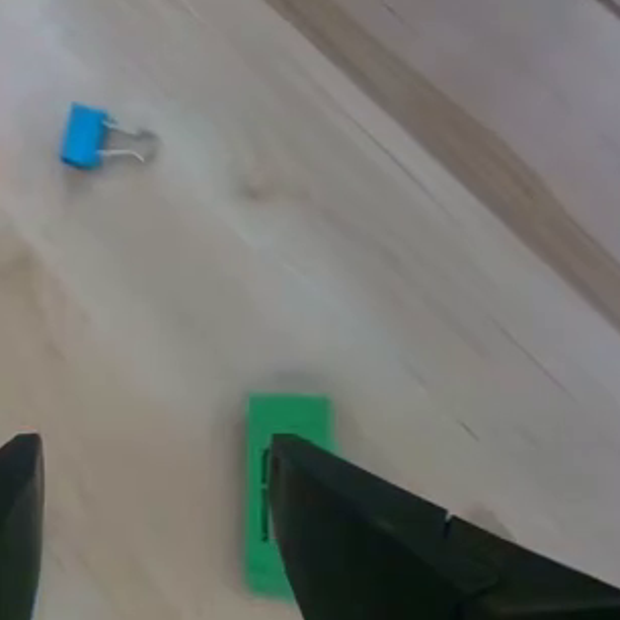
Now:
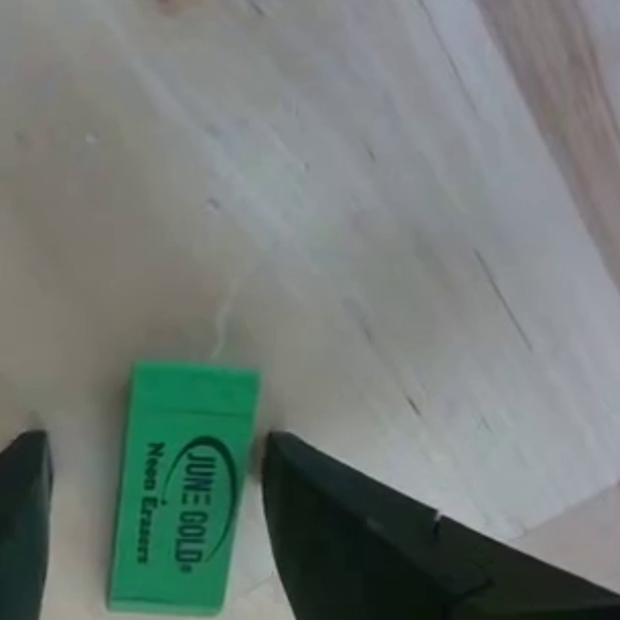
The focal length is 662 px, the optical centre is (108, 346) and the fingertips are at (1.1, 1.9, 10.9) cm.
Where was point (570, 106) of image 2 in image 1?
[535, 217]
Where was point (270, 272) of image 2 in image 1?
[337, 338]
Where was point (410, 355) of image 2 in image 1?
[455, 392]
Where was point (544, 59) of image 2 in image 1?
[506, 194]
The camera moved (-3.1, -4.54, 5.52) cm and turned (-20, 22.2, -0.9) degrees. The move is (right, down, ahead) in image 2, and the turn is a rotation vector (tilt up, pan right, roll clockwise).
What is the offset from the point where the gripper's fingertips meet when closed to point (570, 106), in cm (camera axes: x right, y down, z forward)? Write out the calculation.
In image 1: (535, 217)
Lens distortion: small
Without the rotation = (535, 217) rotated by (20, -22.2, 0.9) degrees = (264, -5)
Disparity in x = 264 - 570 = -306 px
Pixels from centre = 264 - 108 = 156 px
Depth = (focal length * move right - pixels from centre * move ahead) / disparity = (662 * (-3.1) - 156 * 5.52) / (-306) = (-2052.2 - 861.12) / (-306) = -2913.32 / (-306) = 9.5 cm
Right of the camera = (x - centre x) * depth / focal length = (570 - 108) * 9.5 / 662 = 6.6 cm
Down from the camera = (y - centre y) * depth / focal length = (106 - 346) * 9.5 / 662 = -3.4 cm
Offset = (right, down, depth) - fingertips = (6.6, -3.4, 9.5) - (1.1, 1.9, 10.9) = (5.5, -5.3, -1.4) cm
Between the fingers? no
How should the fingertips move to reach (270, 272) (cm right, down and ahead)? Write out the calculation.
In image 1: (337, 338)
Lens distortion: small
Without the rotation = (337, 338) rotated by (20, -22.2, 0.9) degrees = (77, 102)
Disparity in x = 77 - 270 = -193 px
Pixels from centre = 77 - 108 = -31 px
Depth = (focal length * move right - pixels from centre * move ahead) / disparity = (662 * (-3.1) - (-31) * 5.52) / (-193) = (-2052.2 - (-171.12)) / (-193) = -1881.08 / (-193) = 9.7 cm
Right of the camera = (x - centre x) * depth / focal length = (270 - 108) * 9.7 / 662 = 2.4 cm
Down from the camera = (y - centre y) * depth / focal length = (272 - 346) * 9.7 / 662 = -1.1 cm
Offset = (right, down, depth) - fingertips = (2.4, -1.1, 9.7) - (1.1, 1.9, 10.9) = (1.3, -3.0, -1.2) cm
Between the fingers? no
